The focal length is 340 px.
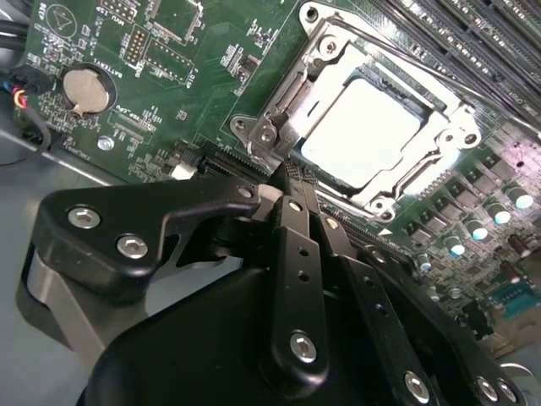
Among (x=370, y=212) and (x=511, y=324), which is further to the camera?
(x=511, y=324)

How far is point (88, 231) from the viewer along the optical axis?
6.8 centimetres

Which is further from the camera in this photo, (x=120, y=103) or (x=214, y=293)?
(x=120, y=103)

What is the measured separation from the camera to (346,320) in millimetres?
84

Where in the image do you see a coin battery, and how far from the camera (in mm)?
[87, 90], 148 mm

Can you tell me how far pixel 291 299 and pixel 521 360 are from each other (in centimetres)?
20.6

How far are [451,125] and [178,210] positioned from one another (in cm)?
12.9

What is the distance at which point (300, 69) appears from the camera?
0.455 feet

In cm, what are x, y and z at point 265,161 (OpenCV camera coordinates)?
(-0.2, -2.0, 16.7)

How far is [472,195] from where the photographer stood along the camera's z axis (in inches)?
6.62

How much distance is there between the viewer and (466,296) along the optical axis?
221 millimetres

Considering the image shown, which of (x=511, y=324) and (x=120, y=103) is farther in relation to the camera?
(x=511, y=324)

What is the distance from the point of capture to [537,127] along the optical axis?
0.497 ft

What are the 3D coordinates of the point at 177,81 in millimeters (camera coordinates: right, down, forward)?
(-41, -54, 149)

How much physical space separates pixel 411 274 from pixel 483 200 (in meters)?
0.057

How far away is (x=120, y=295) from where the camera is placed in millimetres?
68

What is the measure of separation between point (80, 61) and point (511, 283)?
0.882 ft

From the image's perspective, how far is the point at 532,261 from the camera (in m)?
0.195

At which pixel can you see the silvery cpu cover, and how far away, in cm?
(449,108), 14.9 cm
